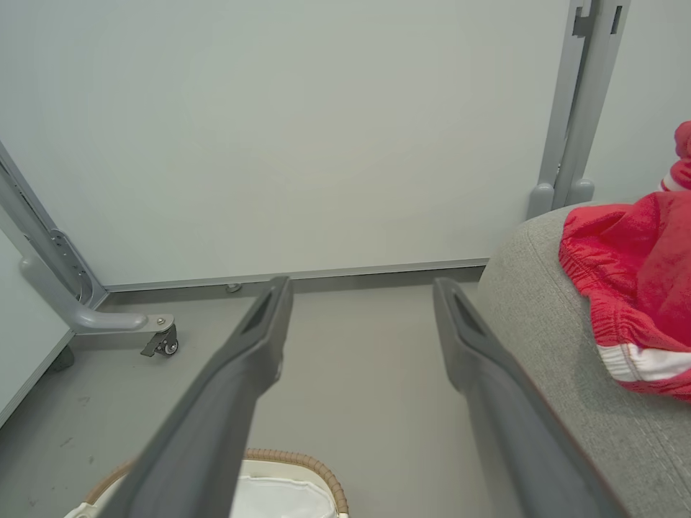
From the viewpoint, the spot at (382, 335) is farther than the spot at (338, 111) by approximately 131 mm.
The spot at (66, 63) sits 534 mm from the camera.
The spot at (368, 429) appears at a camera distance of 546 mm.
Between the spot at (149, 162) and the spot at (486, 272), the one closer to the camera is the spot at (486, 272).
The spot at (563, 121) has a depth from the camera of 556 mm.
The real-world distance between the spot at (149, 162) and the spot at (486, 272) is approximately 594 mm.
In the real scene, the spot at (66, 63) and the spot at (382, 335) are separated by 704 mm, point to point.
